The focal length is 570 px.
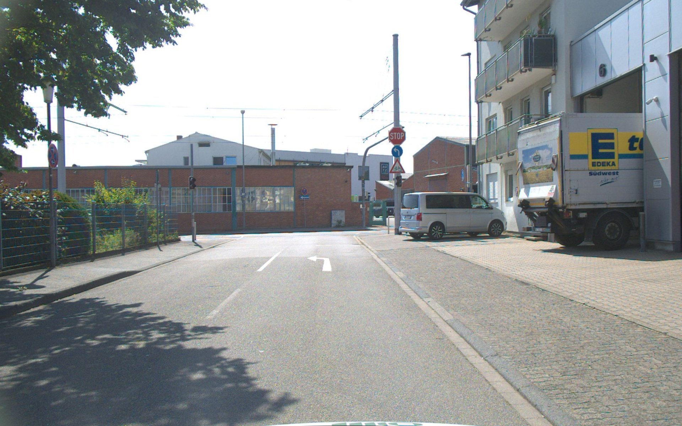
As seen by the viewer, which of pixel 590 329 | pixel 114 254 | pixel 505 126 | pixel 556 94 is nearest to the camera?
pixel 590 329

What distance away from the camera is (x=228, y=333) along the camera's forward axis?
275 inches

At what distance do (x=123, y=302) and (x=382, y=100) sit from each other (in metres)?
24.4

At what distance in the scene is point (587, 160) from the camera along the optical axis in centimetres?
1562

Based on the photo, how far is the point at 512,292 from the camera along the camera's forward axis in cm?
971

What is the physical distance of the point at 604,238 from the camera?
619 inches

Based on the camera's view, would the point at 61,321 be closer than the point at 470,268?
Yes

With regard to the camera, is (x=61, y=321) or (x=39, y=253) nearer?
(x=61, y=321)

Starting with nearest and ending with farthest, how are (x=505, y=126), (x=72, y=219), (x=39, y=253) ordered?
(x=39, y=253) < (x=72, y=219) < (x=505, y=126)

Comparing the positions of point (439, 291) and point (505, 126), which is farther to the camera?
point (505, 126)

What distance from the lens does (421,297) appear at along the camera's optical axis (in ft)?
32.7

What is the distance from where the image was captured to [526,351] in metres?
5.87

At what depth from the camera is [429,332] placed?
719cm

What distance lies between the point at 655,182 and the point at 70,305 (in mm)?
14033

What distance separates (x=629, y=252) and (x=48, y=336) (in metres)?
13.4

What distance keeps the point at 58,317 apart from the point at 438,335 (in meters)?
5.64

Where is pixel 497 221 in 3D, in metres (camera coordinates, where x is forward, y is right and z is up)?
(25.29, 6.64, -0.51)

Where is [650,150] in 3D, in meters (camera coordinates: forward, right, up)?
(15.31, 8.11, 1.51)

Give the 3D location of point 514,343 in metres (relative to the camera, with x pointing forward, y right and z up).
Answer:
(6.25, 1.83, -1.40)

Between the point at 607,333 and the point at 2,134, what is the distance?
11497 millimetres

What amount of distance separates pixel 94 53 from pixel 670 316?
964cm

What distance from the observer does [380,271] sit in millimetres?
14089

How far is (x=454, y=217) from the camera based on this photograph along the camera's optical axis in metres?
24.4
